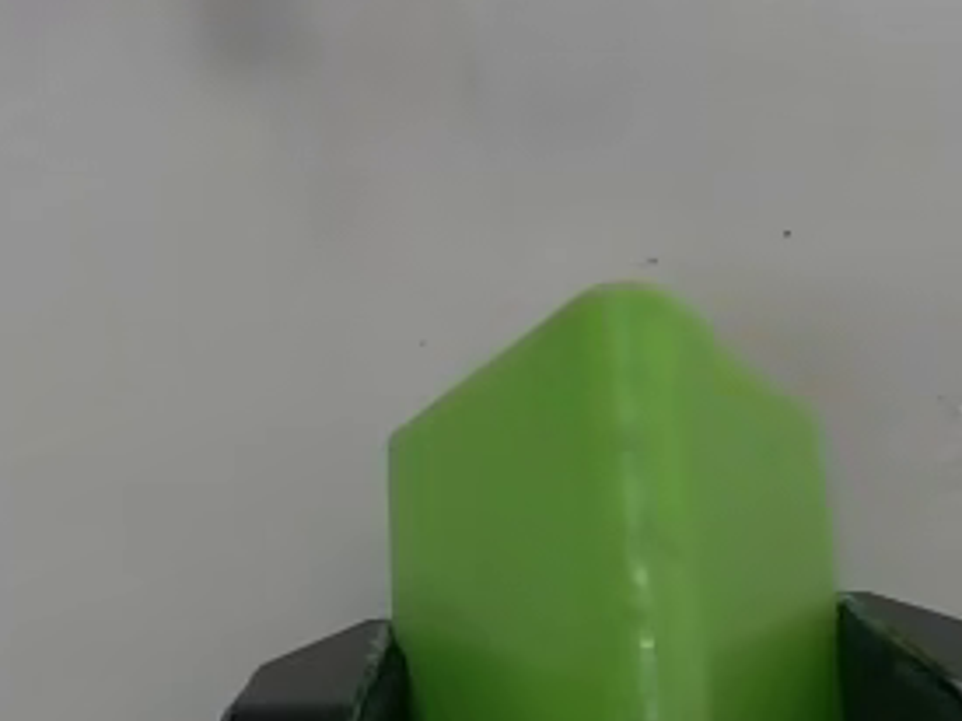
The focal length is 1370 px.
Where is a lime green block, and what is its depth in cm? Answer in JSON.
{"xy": [617, 582], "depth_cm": 7.8}
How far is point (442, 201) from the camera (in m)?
0.123
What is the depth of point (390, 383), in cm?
11.4
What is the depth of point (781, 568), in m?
0.089
